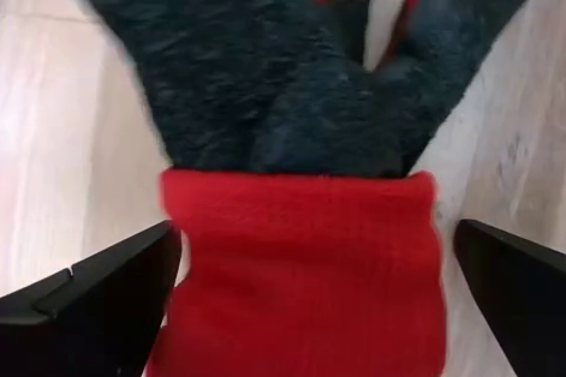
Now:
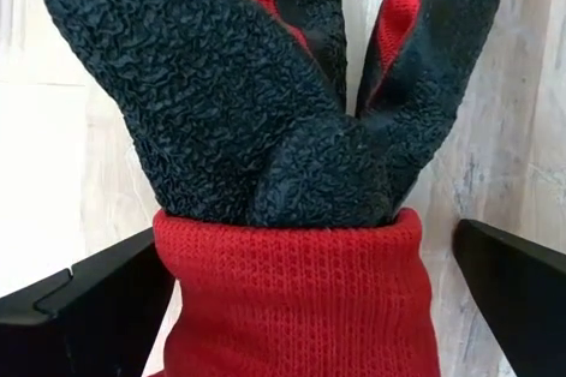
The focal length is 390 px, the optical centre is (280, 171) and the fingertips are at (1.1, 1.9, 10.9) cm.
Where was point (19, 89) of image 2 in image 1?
[30, 23]
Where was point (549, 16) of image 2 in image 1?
out of view
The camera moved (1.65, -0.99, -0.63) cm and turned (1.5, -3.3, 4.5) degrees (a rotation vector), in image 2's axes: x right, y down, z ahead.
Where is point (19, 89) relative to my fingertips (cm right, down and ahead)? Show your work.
Match in image 1: (30, 23)
Lens distortion: small
With the camera's turn undone = (30, 23) rotated by (-1.5, 3.3, -4.5) degrees = (53, 58)
Parallax in x = 53 - 19 = 34 px
Pixels from centre = 53 - 280 = -227 px
Depth = (focal length * move right - pixels from centre * move ahead) / parallax = (390 * 1.65 - (-227) * (-0.63)) / 34 = (643.5 - 143.01) / 34 = 500.49 / 34 = 14.7 cm
Right of the camera = (x - centre x) * depth / focal length = (19 - 280) * 14.7 / 390 = -9.8 cm
Down from the camera = (y - centre y) * depth / focal length = (89 - 171) * 14.7 / 390 = -3.1 cm
Offset = (right, down, depth) - fingertips = (-9.8, -3.1, 14.7) - (1.1, 1.9, 10.9) = (-10.9, -5.0, 3.8) cm
Between the fingers? no
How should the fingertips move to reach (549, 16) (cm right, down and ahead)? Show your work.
Match in image 1: out of view, so can't triangulate
Depth ≈ 10.0 cm
Right of the camera = (x - centre x) * depth / focal length = (549 - 280) * 10.0 / 390 = 6.9 cm
Down from the camera = (y - centre y) * depth / focal length = (16 - 171) * 10.0 / 390 = -4.0 cm
Offset = (right, down, depth) - fingertips = (6.9, -4.0, 10.0) - (1.1, 1.9, 10.9) = (5.8, -5.9, -0.9) cm
Between the fingers? no
